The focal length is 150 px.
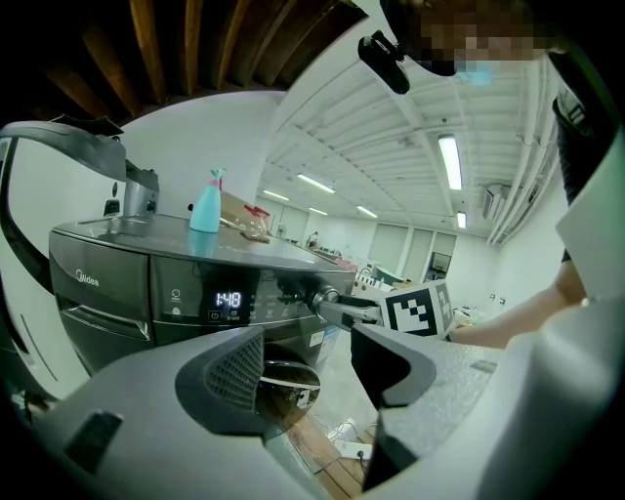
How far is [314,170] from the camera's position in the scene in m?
3.885

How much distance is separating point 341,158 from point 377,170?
86.8cm

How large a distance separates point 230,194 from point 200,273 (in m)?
1.590

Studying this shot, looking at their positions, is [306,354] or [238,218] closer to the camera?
[306,354]

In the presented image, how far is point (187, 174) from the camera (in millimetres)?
1089

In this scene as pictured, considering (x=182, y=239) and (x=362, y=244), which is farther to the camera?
(x=362, y=244)

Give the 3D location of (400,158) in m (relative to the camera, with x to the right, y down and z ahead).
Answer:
(1.654, -1.678, 2.180)

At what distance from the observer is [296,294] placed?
0.808 ft

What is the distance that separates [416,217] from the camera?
4.412m

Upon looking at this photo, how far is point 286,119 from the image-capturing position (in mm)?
1682

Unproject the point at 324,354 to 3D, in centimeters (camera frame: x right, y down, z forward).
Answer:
(3.7, 28.1, 34.2)

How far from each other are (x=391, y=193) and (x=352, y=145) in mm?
2169

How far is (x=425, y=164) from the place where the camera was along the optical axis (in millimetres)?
2011

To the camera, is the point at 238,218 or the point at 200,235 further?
the point at 238,218

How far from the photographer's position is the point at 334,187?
15.374 ft

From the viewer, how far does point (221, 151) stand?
4.015 feet

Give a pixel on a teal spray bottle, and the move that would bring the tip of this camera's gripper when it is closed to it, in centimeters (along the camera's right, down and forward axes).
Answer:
[206, 202], offset (-29.7, -18.4, 23.4)

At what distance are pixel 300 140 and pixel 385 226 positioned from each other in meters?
4.640

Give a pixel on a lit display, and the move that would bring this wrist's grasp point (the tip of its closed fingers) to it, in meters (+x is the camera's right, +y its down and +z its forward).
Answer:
(227, 300), offset (-0.122, 0.016, 0.068)
